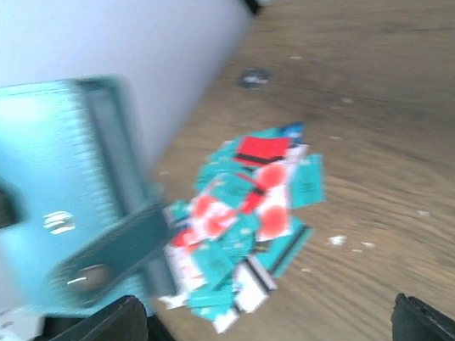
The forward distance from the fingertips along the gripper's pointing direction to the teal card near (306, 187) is 0.391 meters.
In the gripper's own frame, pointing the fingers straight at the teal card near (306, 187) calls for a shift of 0.057 meters to the right and 0.129 meters down.
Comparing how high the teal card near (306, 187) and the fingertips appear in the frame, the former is higher.
